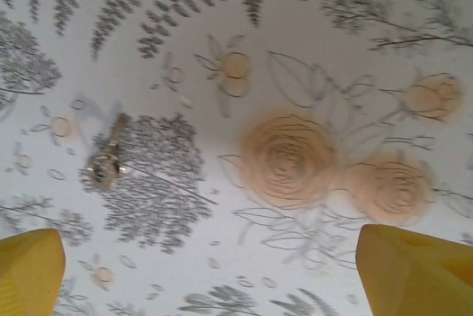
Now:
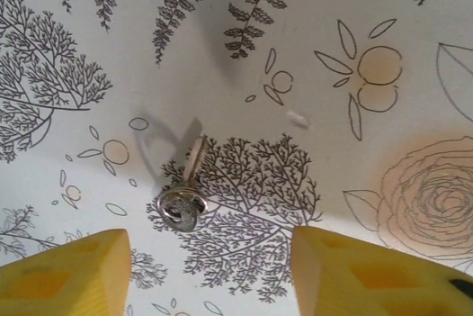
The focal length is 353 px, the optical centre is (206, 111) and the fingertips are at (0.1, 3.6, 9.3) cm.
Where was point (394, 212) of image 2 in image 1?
[252, 172]
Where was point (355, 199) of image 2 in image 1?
[226, 162]
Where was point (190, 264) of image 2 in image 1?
[109, 221]
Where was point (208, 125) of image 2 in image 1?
[126, 106]
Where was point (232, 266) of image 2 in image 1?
[142, 222]
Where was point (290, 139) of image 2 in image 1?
[182, 117]
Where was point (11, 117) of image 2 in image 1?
out of view
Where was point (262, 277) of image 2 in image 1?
[164, 231]
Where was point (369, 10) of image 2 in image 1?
[226, 29]
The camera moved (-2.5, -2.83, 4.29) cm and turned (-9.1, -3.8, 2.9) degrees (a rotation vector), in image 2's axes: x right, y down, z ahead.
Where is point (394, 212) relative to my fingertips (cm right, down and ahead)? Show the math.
Same point in image 1: (252, 172)
Lens distortion: small
With the camera's turn undone = (252, 172) rotated by (9.1, 3.8, -2.9) degrees = (277, 113)
Disparity in x = 277 − 394 = -117 px
Pixels from centre = 277 − 206 = 71 px
Depth = (focal length × move right − pixels from centre × move ahead) / disparity = (353 × (-2.5) − 71 × 4.29) / (-117) = (-882.5 − 304.59) / (-117) = -1187.09 / (-117) = 10.1 cm
Right of the camera = (x − centre x) × depth / focal length = (394 − 206) × 10.1 / 353 = 5.4 cm
Down from the camera = (y − centre y) × depth / focal length = (212 − 111) × 10.1 / 353 = 2.9 cm
Offset = (right, down, depth) − fingertips = (5.4, 2.9, 10.1) − (0.1, 3.6, 9.3) = (5.3, -0.7, 0.8) cm
If I closed now, would that point be between the fingertips? no
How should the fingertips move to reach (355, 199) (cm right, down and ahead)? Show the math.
Same point in image 1: (226, 162)
Lens distortion: small
With the camera's turn undone = (226, 162) rotated by (9.1, 3.8, -2.9) degrees = (250, 104)
Disparity in x = 250 − 355 = -105 px
Pixels from centre = 250 − 206 = 44 px
Depth = (focal length × move right − pixels from centre × move ahead) / disparity = (353 × (-2.5) − 44 × 4.29) / (-105) = (-882.5 − 188.76) / (-105) = -1071.26 / (-105) = 10.2 cm
Right of the camera = (x − centre x) × depth / focal length = (355 − 206) × 10.2 / 353 = 4.3 cm
Down from the camera = (y − centre y) × depth / focal length = (199 − 111) × 10.2 / 353 = 2.5 cm
Offset = (right, down, depth) − fingertips = (4.3, 2.5, 10.2) − (0.1, 3.6, 9.3) = (4.2, -1.1, 0.9) cm
If I closed now, would that point be between the fingertips? maybe
